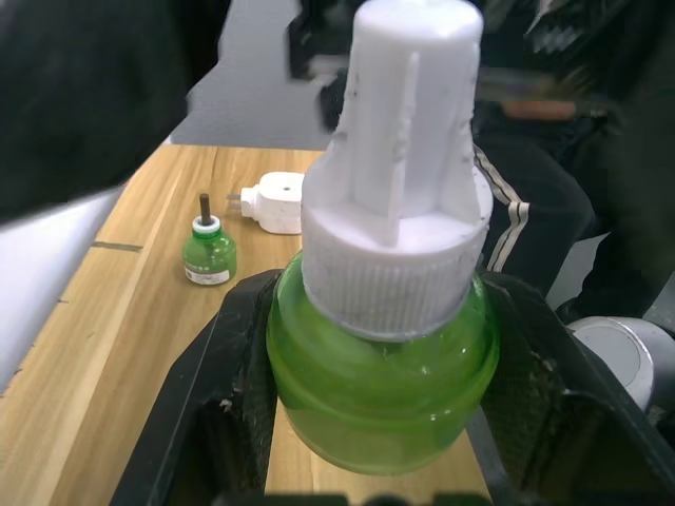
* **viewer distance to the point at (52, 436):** 0.24 meters.
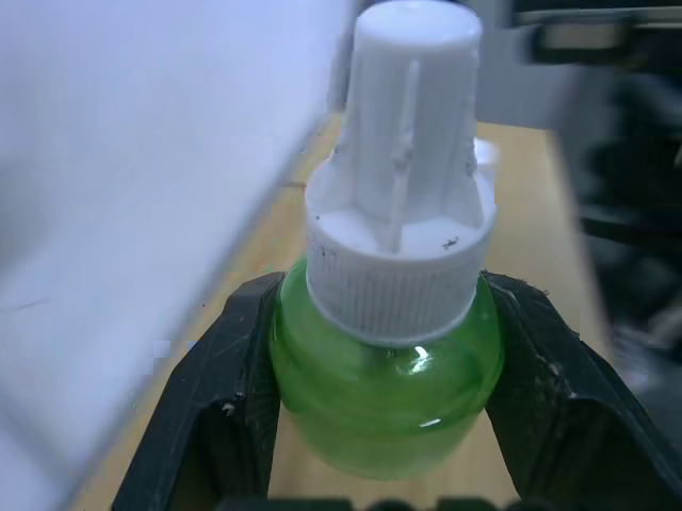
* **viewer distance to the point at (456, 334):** 0.07 meters.
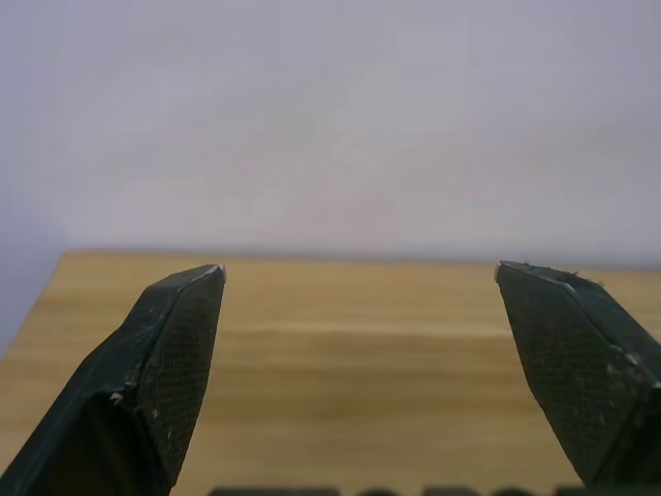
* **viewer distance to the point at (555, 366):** 0.08 meters.
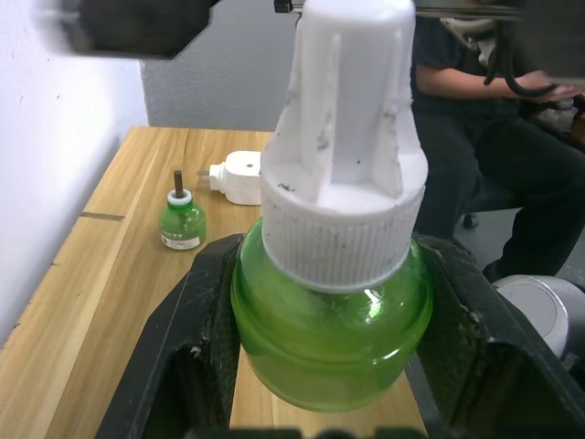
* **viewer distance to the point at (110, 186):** 0.41 meters.
